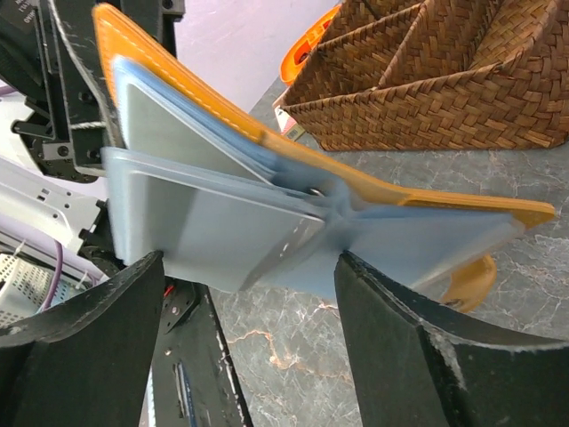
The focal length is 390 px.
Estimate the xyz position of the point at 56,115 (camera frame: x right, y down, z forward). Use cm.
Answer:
(-12.8, -5.5, 20.4)

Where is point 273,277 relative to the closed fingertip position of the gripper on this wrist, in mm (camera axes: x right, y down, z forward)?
(9, 9, 6)

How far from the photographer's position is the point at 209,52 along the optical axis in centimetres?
73.6

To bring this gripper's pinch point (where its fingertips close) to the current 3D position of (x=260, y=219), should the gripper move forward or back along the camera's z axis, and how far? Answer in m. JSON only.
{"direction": "back", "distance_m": 0.025}

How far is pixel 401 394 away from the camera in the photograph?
0.09 metres

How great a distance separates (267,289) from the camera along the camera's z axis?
1.321 ft

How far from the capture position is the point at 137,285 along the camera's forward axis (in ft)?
0.36

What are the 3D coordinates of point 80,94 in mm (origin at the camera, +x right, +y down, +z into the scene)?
(-106, -62, 190)

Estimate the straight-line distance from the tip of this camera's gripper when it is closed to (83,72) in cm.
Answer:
11.3

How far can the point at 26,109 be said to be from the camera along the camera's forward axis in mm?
309

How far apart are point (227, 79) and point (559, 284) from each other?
0.68 metres

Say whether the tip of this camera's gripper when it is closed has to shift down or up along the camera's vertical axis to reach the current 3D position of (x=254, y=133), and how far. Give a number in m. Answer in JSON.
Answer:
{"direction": "up", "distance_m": 0.039}

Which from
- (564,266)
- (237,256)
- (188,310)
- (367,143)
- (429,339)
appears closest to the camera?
(429,339)

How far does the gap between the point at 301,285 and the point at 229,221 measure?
51mm

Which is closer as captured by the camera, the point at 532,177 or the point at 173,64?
the point at 173,64

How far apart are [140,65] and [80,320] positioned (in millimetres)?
67

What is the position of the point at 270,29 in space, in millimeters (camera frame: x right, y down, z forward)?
(-29, -364, 760)

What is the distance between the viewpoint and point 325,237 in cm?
13.3

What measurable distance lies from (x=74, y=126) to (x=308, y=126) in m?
0.28

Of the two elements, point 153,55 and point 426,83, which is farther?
point 426,83

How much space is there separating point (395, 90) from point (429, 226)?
19.6 cm

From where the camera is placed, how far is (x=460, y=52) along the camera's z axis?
354mm

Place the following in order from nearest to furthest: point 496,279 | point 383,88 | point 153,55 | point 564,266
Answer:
point 153,55, point 564,266, point 496,279, point 383,88

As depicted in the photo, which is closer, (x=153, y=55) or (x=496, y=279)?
(x=153, y=55)

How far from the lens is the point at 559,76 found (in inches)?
9.66

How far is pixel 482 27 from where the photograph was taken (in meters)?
0.37

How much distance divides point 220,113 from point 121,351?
0.223ft
